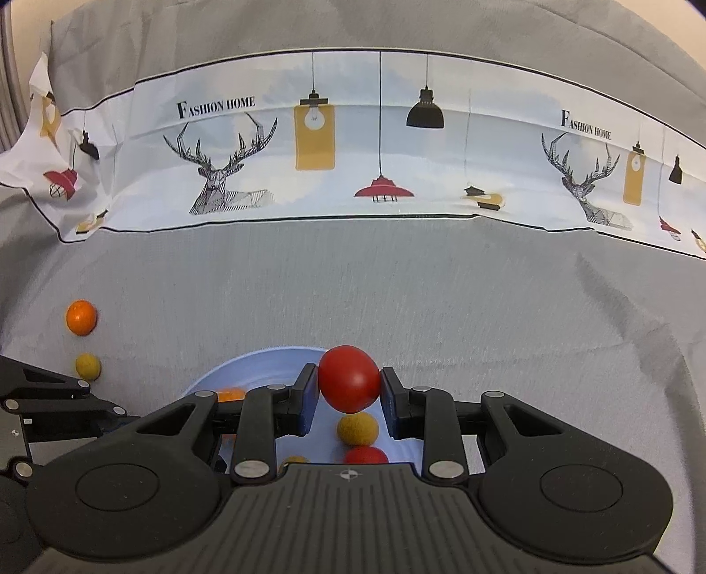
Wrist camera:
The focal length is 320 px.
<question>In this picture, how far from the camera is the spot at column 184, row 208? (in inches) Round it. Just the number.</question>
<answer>17</answer>
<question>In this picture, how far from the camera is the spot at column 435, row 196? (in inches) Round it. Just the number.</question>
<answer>17</answer>
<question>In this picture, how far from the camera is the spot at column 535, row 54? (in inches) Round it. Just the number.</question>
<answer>14</answer>
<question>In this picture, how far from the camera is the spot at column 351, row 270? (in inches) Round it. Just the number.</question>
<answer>14</answer>
